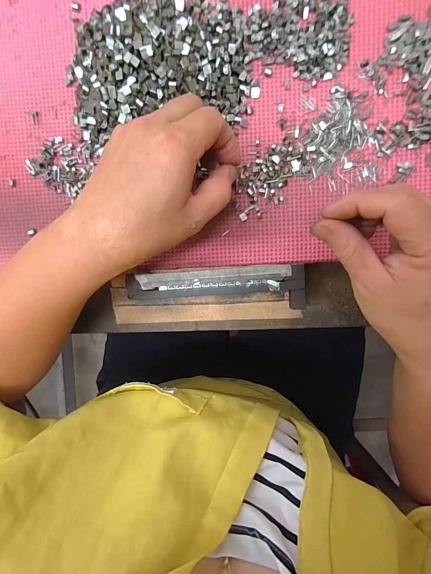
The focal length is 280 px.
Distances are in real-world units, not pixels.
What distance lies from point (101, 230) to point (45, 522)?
0.170 metres

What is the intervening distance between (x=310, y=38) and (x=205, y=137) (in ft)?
0.481

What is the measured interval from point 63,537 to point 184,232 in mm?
193

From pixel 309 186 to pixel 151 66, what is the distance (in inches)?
5.92

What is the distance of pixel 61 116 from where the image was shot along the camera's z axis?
0.830 ft

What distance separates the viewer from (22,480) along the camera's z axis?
6.28 inches

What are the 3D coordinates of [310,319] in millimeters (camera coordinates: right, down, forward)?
(89, 31, 262)

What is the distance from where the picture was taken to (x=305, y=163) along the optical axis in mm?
237

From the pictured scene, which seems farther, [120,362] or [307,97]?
[120,362]

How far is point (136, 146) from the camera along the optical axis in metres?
0.162

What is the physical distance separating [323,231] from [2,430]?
0.258m

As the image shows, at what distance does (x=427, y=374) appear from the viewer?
182 millimetres

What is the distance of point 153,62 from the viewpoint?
213 mm

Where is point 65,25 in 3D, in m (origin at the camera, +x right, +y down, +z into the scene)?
(-0.125, -0.219, 0.244)

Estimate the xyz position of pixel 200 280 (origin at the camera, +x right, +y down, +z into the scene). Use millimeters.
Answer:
(-13, -6, 238)

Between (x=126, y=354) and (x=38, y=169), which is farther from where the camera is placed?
(x=126, y=354)

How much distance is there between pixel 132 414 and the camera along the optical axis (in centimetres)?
22.3

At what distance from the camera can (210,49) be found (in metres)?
0.226

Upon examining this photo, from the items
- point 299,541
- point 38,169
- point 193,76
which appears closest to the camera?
point 299,541

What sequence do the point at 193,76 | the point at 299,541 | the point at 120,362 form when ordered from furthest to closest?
the point at 120,362 > the point at 193,76 > the point at 299,541

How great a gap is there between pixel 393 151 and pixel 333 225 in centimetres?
11.1

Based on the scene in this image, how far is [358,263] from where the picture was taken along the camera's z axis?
179mm

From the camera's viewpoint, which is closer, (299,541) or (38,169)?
(299,541)
